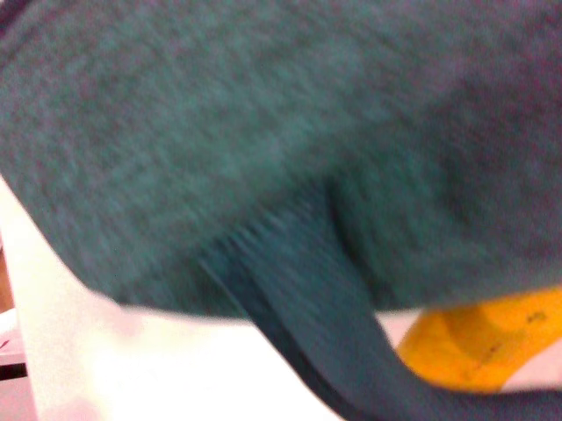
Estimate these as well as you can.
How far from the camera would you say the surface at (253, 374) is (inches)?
9.7
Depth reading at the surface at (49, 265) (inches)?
10.7
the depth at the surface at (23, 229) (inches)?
10.9
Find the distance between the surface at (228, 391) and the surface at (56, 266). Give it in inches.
4.3
